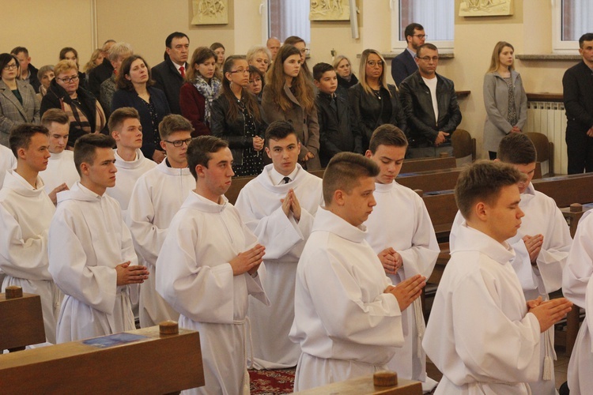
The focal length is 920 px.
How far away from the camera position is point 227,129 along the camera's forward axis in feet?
25.4

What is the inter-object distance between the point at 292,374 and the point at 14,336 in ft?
7.51

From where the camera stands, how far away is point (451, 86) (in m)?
10.0

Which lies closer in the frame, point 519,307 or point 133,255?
point 519,307

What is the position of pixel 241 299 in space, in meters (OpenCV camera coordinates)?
(-0.30, 0.55, 4.96)

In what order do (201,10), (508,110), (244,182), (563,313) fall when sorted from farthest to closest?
(201,10)
(508,110)
(244,182)
(563,313)

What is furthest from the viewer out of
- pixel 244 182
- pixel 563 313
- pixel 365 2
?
pixel 365 2

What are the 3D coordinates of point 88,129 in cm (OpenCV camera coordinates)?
(-196, -64, 866)

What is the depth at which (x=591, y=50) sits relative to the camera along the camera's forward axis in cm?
992

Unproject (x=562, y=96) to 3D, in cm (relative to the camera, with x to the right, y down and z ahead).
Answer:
(310, -118, 1069)

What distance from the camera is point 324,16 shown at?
13.4 metres

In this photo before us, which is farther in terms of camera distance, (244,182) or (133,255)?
(244,182)

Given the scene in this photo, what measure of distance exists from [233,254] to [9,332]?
124cm

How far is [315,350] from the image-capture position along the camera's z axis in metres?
4.11

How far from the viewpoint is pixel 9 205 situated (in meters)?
5.88

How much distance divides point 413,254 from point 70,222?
6.56 feet

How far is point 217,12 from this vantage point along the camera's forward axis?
49.3ft

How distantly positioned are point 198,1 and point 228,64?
26.3 ft

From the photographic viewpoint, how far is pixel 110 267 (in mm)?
5316

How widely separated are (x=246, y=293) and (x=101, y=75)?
6.13 metres

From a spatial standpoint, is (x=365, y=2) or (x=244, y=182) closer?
(x=244, y=182)

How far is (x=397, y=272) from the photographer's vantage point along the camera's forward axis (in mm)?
5465

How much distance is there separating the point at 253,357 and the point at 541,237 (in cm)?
217
